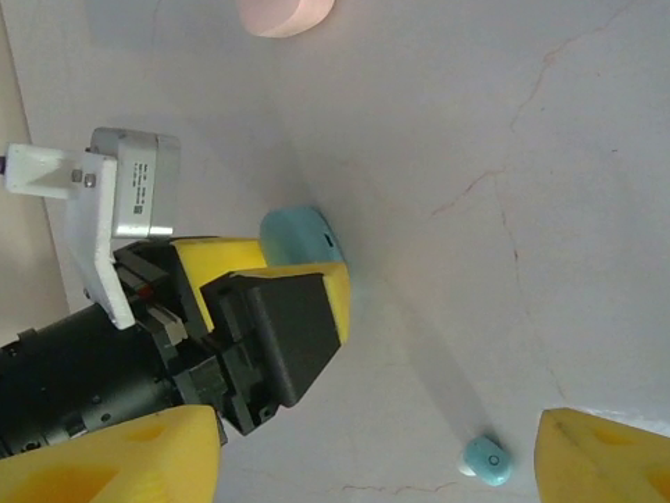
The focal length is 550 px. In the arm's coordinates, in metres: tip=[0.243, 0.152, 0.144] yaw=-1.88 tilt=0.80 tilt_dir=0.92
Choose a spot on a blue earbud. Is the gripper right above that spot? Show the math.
Blue earbud: pixel (488, 462)
Where the gripper would land: (645, 278)
Gap right in the picture ≈ -0.052 m
Gap up in the picture ≈ -0.094 m
Picture right, in the arm's axes = (cos(yaw), sin(yaw)) = (cos(-1.88), sin(-1.88)) = (-0.304, -0.953)
Picture up, in the arm's axes = (-sin(yaw), cos(yaw)) = (0.953, -0.304)
Move = gap right * picture right + gap up * picture up = -0.052 * (-0.304, -0.953) + (-0.094) * (0.953, -0.304) = (-0.074, 0.078) m
Target = tip + move = (0.243, 0.152) + (-0.074, 0.078) = (0.169, 0.230) m
Distance to move = sqrt((-0.074)^2 + 0.078^2) = 0.108 m
Lined up (within 0.02 m)? 0.108 >= 0.02, so no
